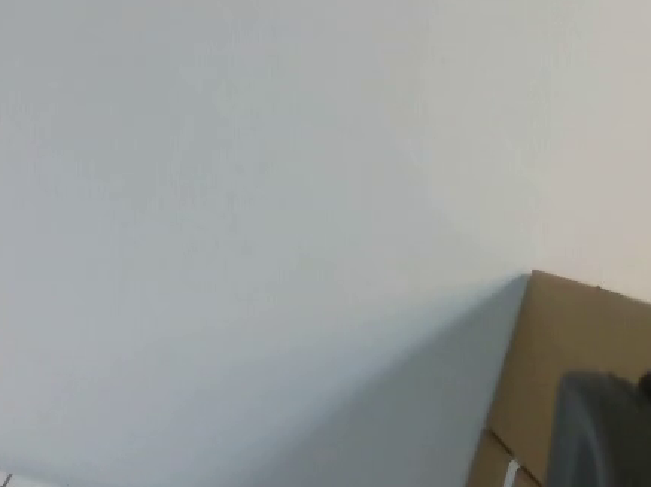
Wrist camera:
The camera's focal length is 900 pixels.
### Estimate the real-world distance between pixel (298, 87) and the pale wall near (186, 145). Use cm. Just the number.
9.5

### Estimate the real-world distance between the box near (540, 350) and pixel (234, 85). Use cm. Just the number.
29.5

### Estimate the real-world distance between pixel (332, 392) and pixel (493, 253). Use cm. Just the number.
16.7

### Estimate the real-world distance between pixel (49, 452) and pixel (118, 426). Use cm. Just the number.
5.9

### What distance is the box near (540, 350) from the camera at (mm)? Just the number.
655

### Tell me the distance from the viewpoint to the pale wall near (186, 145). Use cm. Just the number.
68.0

